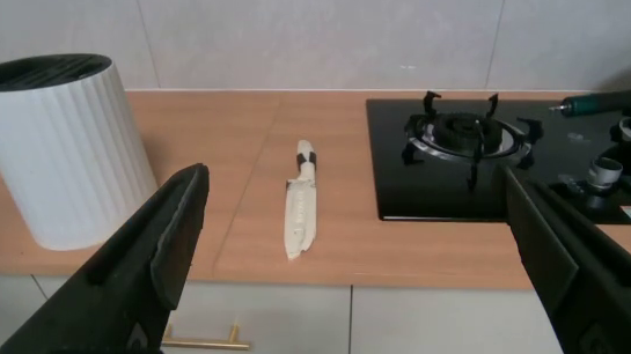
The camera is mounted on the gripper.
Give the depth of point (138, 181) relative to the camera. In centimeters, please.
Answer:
48.4
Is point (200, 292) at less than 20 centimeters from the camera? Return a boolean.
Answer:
false
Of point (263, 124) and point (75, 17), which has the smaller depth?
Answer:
point (263, 124)
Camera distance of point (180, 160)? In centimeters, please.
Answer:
64.2
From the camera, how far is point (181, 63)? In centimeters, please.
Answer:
93.3
